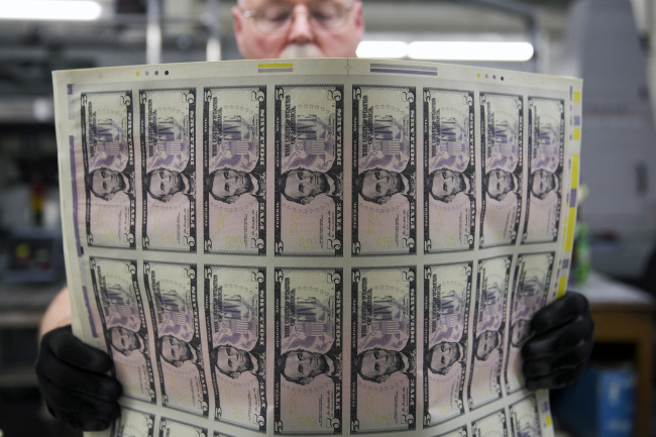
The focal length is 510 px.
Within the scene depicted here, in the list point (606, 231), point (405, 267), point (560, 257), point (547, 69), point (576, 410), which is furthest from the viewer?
point (547, 69)

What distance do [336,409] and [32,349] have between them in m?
2.73

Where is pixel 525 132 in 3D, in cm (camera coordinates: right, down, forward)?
(22, -9, 56)

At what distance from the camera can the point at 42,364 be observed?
2.04 ft

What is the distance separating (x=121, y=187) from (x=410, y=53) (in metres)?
5.04

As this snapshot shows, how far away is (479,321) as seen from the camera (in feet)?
1.80

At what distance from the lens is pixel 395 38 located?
18.8ft

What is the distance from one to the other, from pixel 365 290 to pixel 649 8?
5.21m

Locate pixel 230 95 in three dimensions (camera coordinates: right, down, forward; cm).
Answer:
(-9, -12, 48)

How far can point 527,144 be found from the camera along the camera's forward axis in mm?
560

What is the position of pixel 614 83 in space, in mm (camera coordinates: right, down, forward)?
(1726, -816, 3053)

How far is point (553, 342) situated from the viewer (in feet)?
2.02

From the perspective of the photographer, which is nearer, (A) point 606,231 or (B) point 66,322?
(B) point 66,322

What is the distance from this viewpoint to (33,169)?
120 inches

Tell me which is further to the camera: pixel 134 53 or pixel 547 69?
pixel 547 69

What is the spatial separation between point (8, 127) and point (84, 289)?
310 centimetres

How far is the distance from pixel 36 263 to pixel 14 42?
1.45 metres

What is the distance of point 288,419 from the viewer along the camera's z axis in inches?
19.4

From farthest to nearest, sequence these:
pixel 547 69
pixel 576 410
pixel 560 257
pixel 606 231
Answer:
1. pixel 547 69
2. pixel 606 231
3. pixel 576 410
4. pixel 560 257

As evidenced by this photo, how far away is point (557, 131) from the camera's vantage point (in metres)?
0.58

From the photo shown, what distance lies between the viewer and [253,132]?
0.48 metres

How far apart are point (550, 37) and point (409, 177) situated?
6.70m

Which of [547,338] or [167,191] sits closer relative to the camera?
[167,191]
